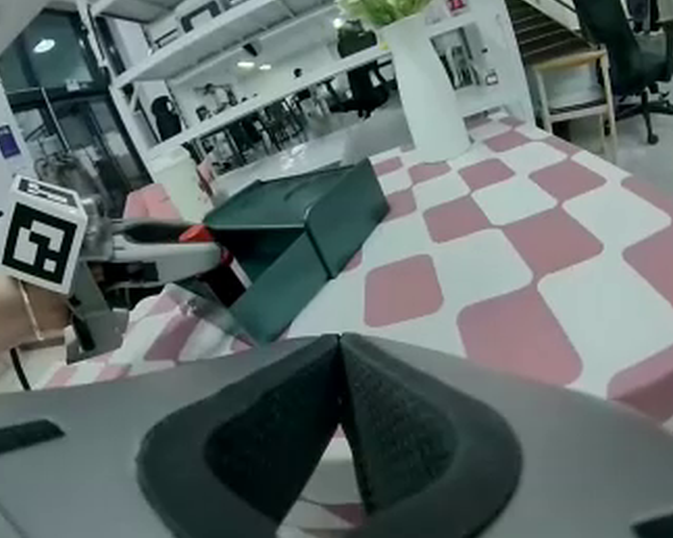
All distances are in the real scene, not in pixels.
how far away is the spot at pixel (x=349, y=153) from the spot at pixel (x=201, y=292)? 803 millimetres
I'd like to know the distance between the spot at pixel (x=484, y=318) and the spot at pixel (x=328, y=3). 2022 millimetres
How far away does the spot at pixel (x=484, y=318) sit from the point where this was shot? 223 millimetres
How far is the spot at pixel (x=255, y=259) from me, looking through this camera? 459 millimetres
